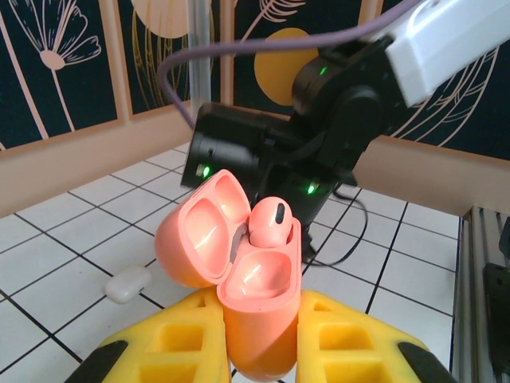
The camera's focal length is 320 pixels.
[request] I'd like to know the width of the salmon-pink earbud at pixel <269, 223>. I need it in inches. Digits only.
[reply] 0.6
